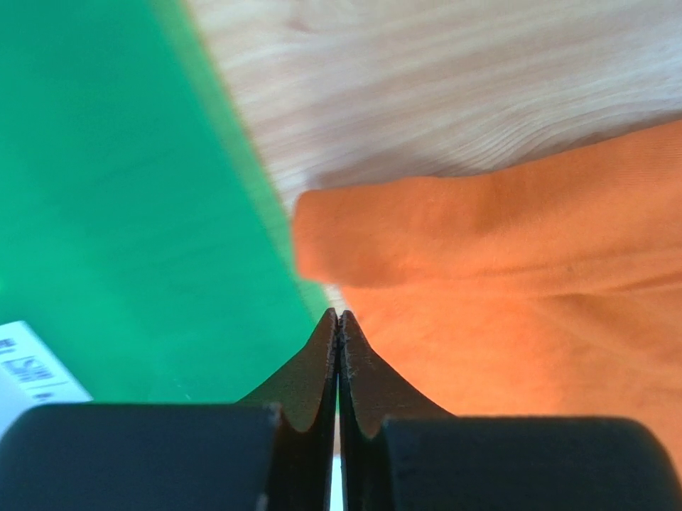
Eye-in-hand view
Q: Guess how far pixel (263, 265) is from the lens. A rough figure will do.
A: about 20 cm
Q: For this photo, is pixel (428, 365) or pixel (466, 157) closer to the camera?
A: pixel (466, 157)
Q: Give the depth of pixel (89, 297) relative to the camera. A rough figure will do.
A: about 25 cm
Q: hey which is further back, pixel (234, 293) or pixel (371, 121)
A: pixel (234, 293)
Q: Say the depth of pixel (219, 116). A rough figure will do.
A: about 17 cm
